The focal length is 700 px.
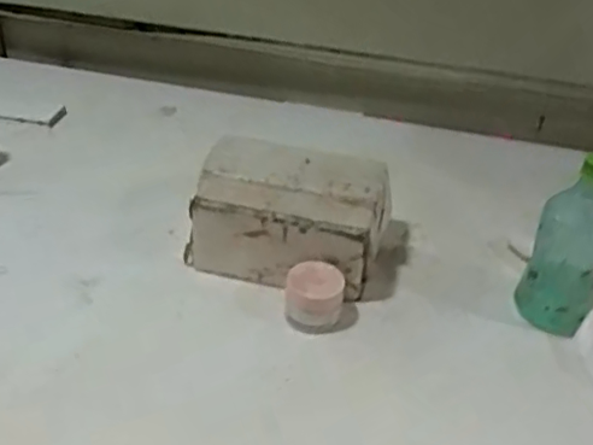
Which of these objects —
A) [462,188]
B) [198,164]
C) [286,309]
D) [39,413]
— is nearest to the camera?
[39,413]

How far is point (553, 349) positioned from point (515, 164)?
0.507 meters

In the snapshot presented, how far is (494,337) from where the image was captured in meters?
0.772

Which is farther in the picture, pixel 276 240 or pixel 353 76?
pixel 353 76

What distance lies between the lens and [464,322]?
0.790 metres

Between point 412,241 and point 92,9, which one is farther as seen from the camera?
point 92,9

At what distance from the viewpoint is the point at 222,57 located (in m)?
1.235

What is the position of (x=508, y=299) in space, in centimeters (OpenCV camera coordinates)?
(24.8, 9.1, 81.9)

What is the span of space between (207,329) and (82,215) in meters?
0.286

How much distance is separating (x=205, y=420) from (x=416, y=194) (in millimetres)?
680

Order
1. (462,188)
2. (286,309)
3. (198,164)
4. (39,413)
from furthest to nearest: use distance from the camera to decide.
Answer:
(462,188)
(198,164)
(286,309)
(39,413)

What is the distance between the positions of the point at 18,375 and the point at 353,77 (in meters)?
0.774

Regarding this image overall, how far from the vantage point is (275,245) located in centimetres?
77.7

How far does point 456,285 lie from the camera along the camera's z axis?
841mm

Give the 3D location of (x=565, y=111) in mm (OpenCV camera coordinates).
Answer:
(451, -186, 1169)

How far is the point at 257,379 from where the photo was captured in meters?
0.689

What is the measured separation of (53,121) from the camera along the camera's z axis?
44.68 inches

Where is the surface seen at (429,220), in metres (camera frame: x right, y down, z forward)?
(0.233, -0.004, 1.219)

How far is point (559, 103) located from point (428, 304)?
1.775ft

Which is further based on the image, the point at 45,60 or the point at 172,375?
the point at 45,60

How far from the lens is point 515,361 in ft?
2.434

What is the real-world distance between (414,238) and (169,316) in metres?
0.346

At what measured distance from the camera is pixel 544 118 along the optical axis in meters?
1.183
